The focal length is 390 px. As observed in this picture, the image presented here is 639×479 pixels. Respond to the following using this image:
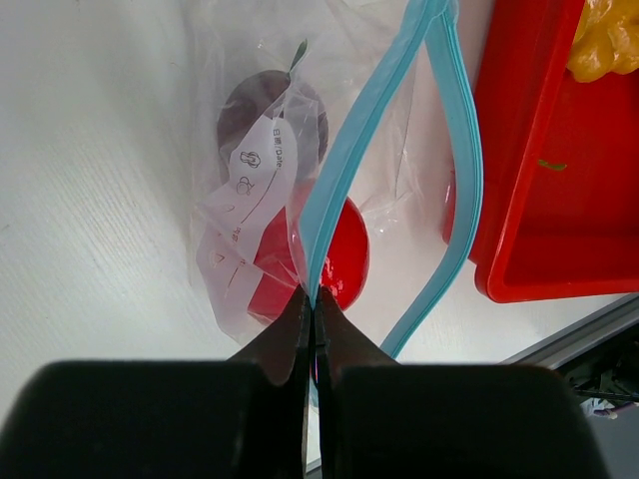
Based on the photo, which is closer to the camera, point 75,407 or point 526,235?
point 75,407

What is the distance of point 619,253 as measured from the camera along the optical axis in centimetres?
33.8

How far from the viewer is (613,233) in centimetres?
38.1

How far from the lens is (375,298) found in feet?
1.046

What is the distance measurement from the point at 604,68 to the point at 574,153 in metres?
0.072

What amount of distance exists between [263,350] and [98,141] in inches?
7.44

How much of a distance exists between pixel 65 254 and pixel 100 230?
2.5cm

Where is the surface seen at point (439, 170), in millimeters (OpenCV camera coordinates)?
(90, -55, 294)

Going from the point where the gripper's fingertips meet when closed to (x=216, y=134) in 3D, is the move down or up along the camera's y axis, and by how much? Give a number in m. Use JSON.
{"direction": "up", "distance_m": 0.085}

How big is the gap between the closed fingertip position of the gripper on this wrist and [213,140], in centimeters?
13.3

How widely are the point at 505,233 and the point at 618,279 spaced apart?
13.2 cm

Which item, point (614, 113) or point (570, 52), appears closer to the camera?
point (570, 52)

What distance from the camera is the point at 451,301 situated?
1.143 ft

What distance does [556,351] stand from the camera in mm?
428

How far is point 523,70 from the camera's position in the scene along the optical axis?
0.227m

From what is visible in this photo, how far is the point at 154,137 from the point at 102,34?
5.5cm

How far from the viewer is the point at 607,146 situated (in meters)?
0.338

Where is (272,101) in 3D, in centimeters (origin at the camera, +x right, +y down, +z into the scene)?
(-2.9, -8.5, 23.2)

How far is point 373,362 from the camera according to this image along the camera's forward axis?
7.7cm

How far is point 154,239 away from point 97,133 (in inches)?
2.69

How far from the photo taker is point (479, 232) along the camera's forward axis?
0.255 meters

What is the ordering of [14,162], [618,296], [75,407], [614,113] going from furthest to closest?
[618,296] > [614,113] > [14,162] > [75,407]

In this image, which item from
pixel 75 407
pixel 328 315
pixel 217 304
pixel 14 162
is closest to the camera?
pixel 75 407

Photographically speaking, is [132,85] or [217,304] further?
[217,304]

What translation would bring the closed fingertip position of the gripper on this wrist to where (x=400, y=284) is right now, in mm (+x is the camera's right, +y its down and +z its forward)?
(68, 15, 173)

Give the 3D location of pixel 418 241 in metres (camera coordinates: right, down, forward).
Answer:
(0.078, -0.001, 0.313)

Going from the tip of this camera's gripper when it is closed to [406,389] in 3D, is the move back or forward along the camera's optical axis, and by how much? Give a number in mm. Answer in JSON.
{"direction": "back", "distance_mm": 118}
